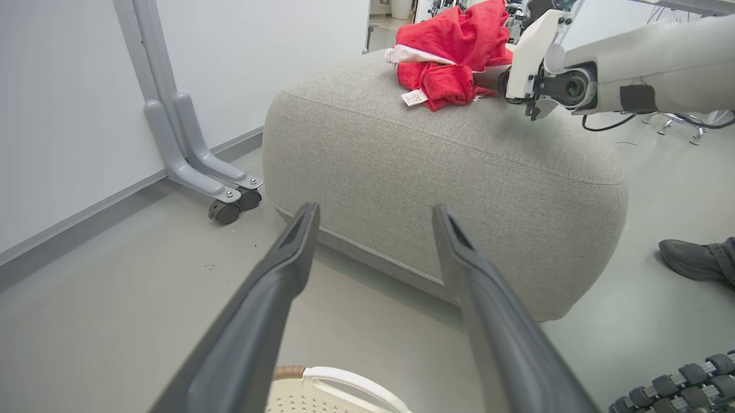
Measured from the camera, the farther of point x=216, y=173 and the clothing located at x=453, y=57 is point x=216, y=173.
